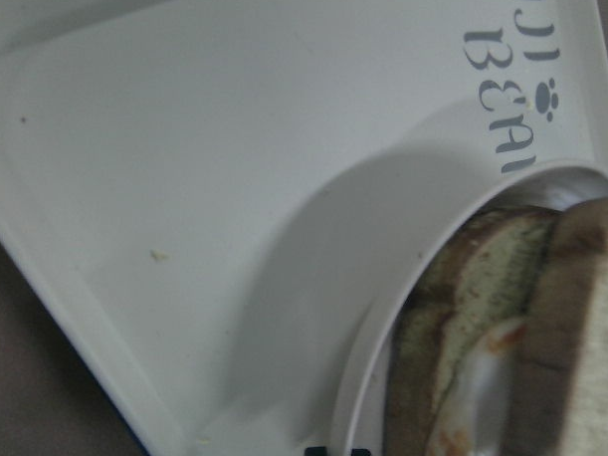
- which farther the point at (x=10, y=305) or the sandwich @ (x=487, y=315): The sandwich @ (x=487, y=315)
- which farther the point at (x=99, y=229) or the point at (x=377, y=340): The point at (x=377, y=340)
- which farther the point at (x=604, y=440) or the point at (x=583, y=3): The point at (x=583, y=3)
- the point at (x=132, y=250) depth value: 130 mm
